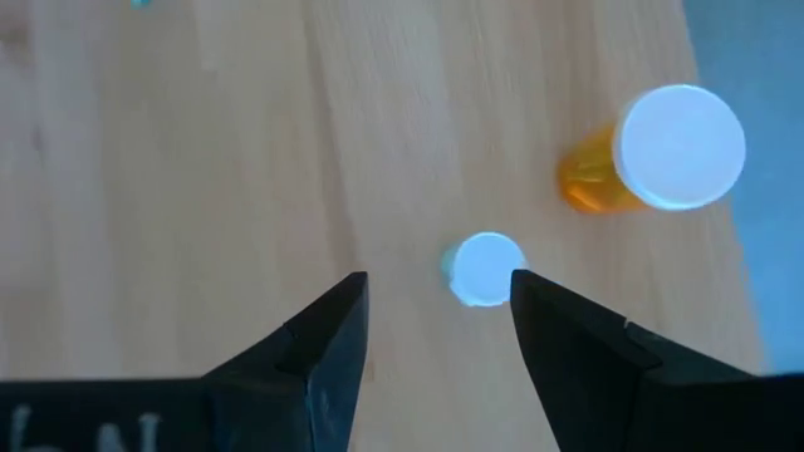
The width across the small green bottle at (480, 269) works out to 2.8 centimeters.
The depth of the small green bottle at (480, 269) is 14.1 centimeters.
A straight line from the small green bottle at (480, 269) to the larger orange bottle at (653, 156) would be 7.2 centimeters long.
